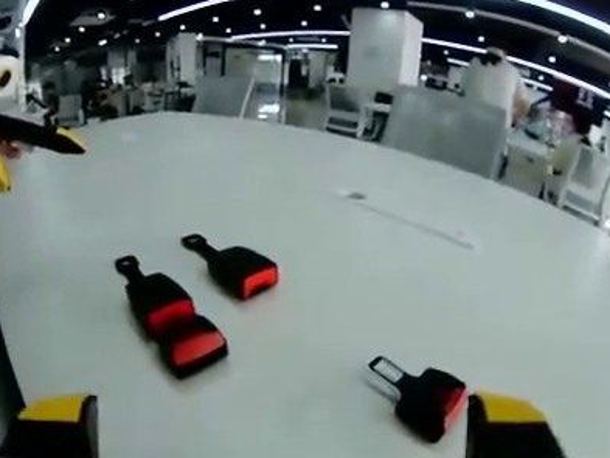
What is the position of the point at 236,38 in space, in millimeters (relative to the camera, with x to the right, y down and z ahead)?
(-1317, -4088, 6007)

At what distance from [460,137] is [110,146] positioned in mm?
1176

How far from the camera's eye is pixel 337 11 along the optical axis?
5.160 meters

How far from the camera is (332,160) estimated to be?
87.8 cm

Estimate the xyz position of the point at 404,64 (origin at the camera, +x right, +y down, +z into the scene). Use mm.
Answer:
(1574, -2525, 4429)

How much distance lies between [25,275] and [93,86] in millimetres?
6297

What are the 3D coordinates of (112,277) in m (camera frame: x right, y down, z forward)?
(-0.223, 0.054, 0.331)

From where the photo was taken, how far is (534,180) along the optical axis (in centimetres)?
241.0

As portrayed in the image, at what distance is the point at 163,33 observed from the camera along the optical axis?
17.528 feet

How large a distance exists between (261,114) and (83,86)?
3.515m

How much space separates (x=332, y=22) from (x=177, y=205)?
652.9 cm

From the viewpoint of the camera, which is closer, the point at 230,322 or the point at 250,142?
the point at 230,322

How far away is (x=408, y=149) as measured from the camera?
1.121m

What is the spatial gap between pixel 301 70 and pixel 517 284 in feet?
20.684

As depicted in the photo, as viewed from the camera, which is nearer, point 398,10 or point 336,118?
point 336,118

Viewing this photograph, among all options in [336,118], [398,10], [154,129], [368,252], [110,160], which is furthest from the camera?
[398,10]

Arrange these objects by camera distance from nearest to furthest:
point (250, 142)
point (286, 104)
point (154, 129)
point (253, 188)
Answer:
point (253, 188)
point (250, 142)
point (154, 129)
point (286, 104)

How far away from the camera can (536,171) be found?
2.381 m

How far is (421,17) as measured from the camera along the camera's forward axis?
4.646 m

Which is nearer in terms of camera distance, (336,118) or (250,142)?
(250,142)

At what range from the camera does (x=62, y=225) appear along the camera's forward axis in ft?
1.394

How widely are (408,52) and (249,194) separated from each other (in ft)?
16.443

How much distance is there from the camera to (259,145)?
0.985 m
